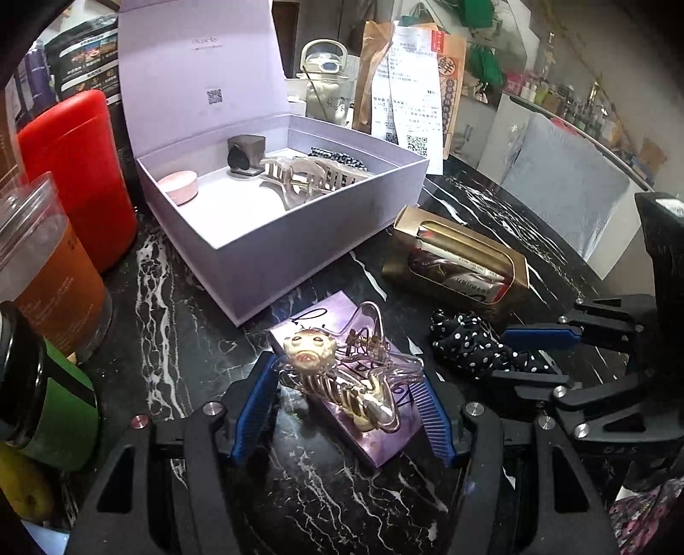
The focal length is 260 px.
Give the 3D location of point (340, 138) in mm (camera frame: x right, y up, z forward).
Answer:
(0, 184, 284)

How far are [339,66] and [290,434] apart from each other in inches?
22.83

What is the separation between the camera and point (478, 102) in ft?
5.011

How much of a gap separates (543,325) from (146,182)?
33.5cm

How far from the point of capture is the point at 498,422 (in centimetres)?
6.5

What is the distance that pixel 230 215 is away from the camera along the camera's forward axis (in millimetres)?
218

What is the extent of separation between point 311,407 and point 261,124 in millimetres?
334

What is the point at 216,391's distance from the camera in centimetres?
12.1

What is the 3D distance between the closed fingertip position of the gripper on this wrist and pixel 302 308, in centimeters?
4.7

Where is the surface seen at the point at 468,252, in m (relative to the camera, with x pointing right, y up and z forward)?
(0.083, 0.024, 0.156)

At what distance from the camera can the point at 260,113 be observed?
27.7 cm

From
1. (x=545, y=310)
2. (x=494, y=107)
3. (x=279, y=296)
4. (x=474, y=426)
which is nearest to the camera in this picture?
(x=474, y=426)

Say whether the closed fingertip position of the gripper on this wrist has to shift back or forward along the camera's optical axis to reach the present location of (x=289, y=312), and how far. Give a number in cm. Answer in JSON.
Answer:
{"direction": "forward", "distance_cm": 3.0}

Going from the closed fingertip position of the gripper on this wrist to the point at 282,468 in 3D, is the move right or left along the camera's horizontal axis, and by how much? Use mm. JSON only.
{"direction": "left", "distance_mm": 27}

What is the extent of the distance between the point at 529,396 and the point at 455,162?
1.456 feet

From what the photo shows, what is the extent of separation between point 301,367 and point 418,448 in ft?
0.266

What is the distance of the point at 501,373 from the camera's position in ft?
0.391

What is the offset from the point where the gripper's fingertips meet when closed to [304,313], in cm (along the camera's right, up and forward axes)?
(-2.0, 2.2, 1.2)

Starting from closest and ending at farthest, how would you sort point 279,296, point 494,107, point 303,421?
point 303,421 → point 279,296 → point 494,107

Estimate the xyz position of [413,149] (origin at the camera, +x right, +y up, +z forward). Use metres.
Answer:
(0.101, 0.195, 0.319)

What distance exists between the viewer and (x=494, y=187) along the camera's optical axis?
0.368 meters

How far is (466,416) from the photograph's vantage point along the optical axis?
7.0 cm

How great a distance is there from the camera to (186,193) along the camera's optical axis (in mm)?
220

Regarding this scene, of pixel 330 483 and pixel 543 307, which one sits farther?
pixel 543 307

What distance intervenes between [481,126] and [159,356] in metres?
2.382

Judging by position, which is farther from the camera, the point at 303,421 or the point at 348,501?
the point at 303,421

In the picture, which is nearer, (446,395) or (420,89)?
(446,395)
